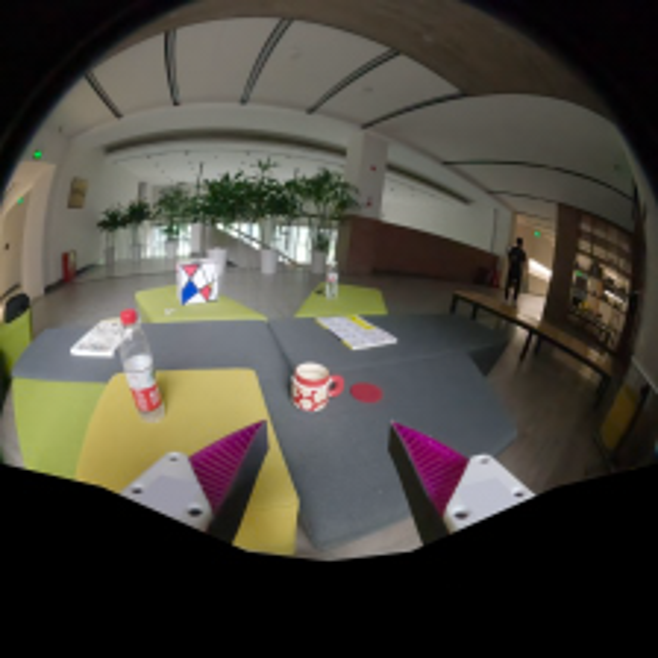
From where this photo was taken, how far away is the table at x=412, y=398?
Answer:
69.2 centimetres.
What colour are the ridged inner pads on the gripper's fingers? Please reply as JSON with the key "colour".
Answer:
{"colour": "magenta"}
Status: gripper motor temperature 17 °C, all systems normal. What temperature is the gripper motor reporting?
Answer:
17 °C
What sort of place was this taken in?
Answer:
It looks like an indoor lounge or lobby area with modular seating and tall potted plants.
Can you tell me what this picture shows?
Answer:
A fisheye view over a two-fingered gripper shows a mug, a plastic bottle and some printed papers or booklets on grey and yellow modular furniture, with plants and a person in the background.
